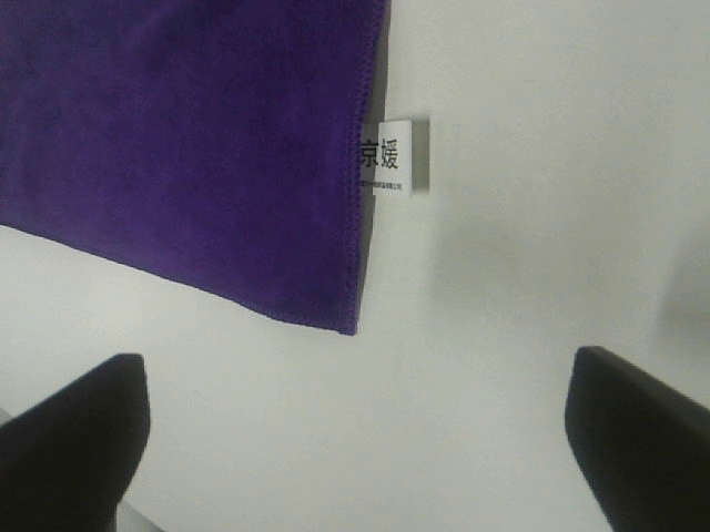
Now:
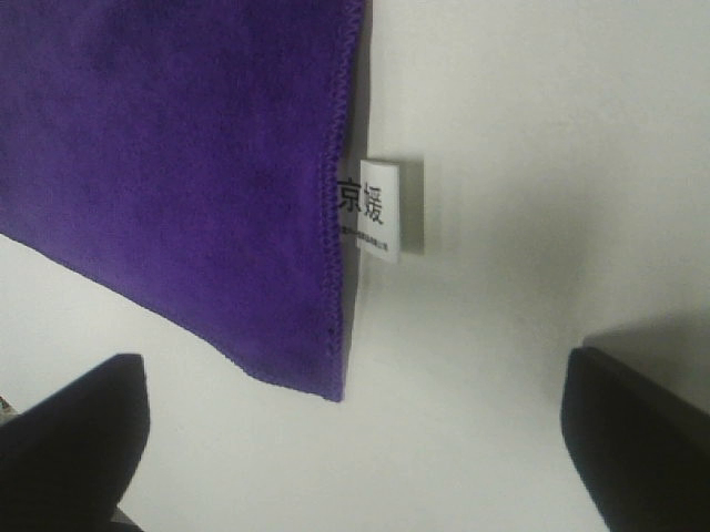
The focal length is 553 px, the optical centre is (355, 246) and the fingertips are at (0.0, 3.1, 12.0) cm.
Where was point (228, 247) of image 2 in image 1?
[257, 211]
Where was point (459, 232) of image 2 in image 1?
[461, 171]
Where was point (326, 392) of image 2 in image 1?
[342, 327]
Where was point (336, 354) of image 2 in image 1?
[352, 289]
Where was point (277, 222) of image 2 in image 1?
[305, 182]
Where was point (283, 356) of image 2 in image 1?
[304, 296]
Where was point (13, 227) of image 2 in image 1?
[38, 222]
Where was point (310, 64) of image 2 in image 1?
[340, 50]
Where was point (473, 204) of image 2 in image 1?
[473, 149]
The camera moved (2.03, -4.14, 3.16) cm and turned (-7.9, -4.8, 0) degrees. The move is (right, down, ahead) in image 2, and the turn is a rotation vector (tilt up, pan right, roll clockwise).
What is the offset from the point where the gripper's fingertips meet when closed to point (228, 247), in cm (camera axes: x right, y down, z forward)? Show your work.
Same point in image 1: (257, 211)
Lens distortion: small
Without the rotation = (257, 211) rotated by (7.9, 4.8, 0) degrees = (303, 134)
Shift in y = 134 - 247 = -113 px
Pixels from centre = 134 - 246 = -112 px
Depth = (focal length * move down - pixels from centre * move ahead) / shift = (553 * (-4.14) - (-112) * 3.16) / (-113) = (-2289.42 - (-353.92)) / (-113) = -1935.5 / (-113) = 17.1 cm
Right of the camera = (x - centre x) * depth / focal length = (228 - 355) * 17.1 / 553 = -3.9 cm
Down from the camera = (y - centre y) * depth / focal length = (247 - 246) * 17.1 / 553 = 0.0 cm
Offset = (right, down, depth) - fingertips = (-3.9, 0.0, 17.1) - (0.0, 3.1, 12.0) = (-3.9, -3.1, 5.1) cm
Between the fingers? no
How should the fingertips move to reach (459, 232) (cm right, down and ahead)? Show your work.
Same point in image 1: (461, 171)
Lens distortion: small
Without the rotation = (461, 171) rotated by (7.9, 4.8, 0) degrees = (514, 89)
Shift in y = 89 - 232 = -143 px
Pixels from centre = 89 - 246 = -157 px
Depth = (focal length * move down - pixels from centre * move ahead) / shift = (553 * (-4.14) - (-157) * 3.16) / (-143) = (-2289.42 - (-496.12)) / (-143) = -1793.3 / (-143) = 12.5 cm
Right of the camera = (x - centre x) * depth / focal length = (459 - 355) * 12.5 / 553 = 2.4 cm
Down from the camera = (y - centre y) * depth / focal length = (232 - 246) * 12.5 / 553 = -0.3 cm
Offset = (right, down, depth) - fingertips = (2.4, -0.3, 12.5) - (0.0, 3.1, 12.0) = (2.4, -3.4, 0.5) cm
Between the fingers? no
